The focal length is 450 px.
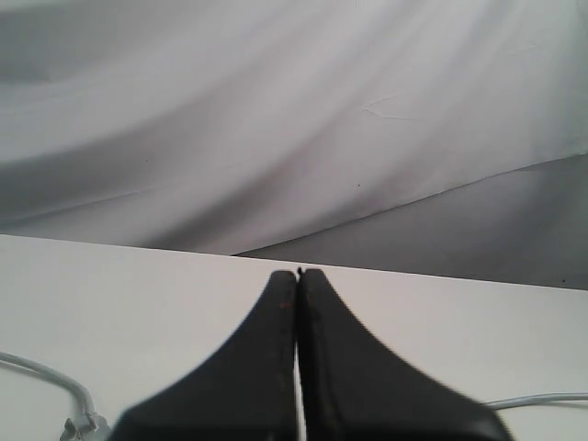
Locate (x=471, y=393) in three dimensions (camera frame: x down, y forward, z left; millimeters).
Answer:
(196, 463, -182)

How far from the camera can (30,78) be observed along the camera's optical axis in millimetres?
847

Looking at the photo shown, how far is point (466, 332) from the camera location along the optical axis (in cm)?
57.4

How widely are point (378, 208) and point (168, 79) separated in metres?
0.499

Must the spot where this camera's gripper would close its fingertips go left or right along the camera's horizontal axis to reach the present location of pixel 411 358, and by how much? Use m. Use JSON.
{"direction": "right", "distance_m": 0.131}

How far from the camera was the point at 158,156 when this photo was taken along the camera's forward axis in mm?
900

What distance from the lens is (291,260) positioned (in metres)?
0.989

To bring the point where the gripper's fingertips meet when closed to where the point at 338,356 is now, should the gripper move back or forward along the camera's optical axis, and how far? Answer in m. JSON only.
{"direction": "back", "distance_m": 0.045}

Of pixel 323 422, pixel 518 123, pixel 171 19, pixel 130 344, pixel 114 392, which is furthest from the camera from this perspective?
pixel 518 123

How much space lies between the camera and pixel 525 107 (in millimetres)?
924

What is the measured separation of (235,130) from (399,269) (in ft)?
1.567

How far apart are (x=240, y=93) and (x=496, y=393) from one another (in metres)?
0.654

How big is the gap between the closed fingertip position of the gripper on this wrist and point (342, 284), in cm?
55.9

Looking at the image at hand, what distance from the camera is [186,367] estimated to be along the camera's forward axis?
45.9cm

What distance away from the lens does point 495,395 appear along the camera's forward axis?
0.463 metres

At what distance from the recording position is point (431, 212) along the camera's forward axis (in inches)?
38.86

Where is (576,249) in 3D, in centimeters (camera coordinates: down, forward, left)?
(11.1, 103.0, -64.1)

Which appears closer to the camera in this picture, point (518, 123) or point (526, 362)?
point (526, 362)

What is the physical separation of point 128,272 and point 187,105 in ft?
1.221

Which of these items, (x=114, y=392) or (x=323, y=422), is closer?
(x=323, y=422)

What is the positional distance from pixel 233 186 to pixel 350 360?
861 millimetres

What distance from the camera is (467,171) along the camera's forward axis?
963mm

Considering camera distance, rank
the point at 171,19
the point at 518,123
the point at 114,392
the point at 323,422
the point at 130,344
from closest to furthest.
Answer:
the point at 323,422, the point at 114,392, the point at 130,344, the point at 171,19, the point at 518,123

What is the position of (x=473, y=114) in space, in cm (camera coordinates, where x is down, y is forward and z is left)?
(-17.4, 92.2, -36.7)

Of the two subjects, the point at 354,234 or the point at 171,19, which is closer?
the point at 171,19

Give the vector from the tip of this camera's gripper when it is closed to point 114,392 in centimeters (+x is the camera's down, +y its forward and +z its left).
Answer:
(14.4, 29.6, 16.4)

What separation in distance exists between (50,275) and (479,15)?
84.0 centimetres
